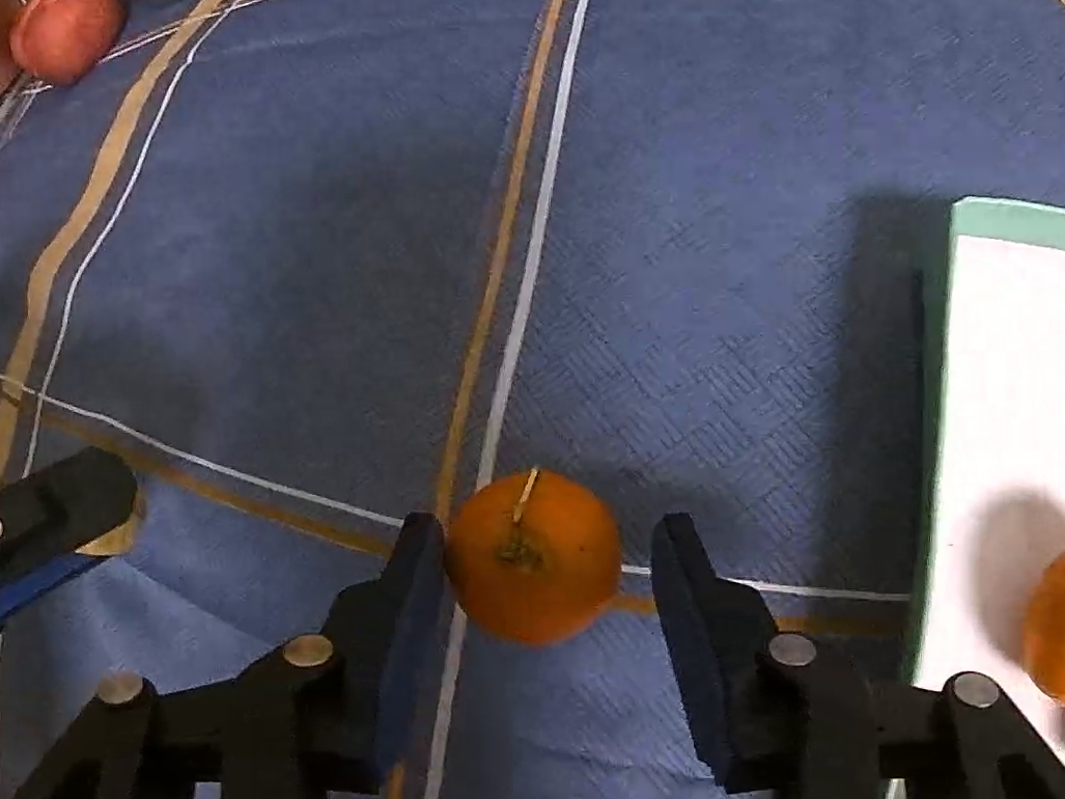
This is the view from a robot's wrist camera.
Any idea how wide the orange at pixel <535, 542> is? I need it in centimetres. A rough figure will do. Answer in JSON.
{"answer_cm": 3}
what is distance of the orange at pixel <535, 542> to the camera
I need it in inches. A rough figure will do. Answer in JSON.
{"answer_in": 4}
